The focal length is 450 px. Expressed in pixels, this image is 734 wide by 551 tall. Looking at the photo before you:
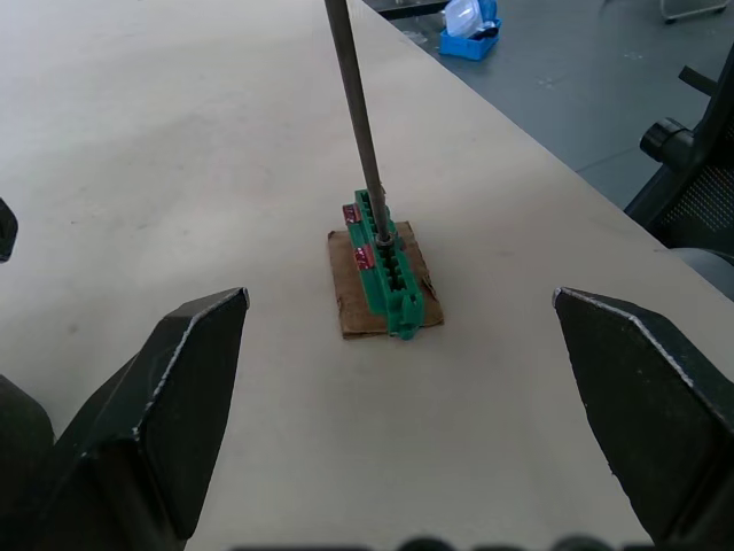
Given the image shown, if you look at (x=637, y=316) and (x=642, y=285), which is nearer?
(x=637, y=316)

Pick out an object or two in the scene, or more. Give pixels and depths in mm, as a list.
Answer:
- green bit holder (383, 263): 119 mm

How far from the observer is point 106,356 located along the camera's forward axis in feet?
0.406

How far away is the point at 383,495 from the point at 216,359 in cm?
4.7

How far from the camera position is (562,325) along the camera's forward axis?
0.095m

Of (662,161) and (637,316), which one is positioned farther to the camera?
(662,161)

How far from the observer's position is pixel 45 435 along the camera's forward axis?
0.342 feet

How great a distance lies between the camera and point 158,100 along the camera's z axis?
219 millimetres

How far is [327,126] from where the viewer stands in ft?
0.639

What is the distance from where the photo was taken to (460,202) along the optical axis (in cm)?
15.8

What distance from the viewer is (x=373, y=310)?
4.58 inches

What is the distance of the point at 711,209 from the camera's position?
0.441 meters

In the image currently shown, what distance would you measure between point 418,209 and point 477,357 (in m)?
0.060

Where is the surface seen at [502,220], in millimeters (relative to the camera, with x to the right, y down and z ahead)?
(46, -18, 151)

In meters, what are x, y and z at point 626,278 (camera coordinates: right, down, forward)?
(0.077, 0.001, 0.132)

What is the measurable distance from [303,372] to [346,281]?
1.16 inches

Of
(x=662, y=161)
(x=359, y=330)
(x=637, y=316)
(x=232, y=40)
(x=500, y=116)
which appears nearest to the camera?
(x=637, y=316)

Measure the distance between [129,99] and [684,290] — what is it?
0.808 feet
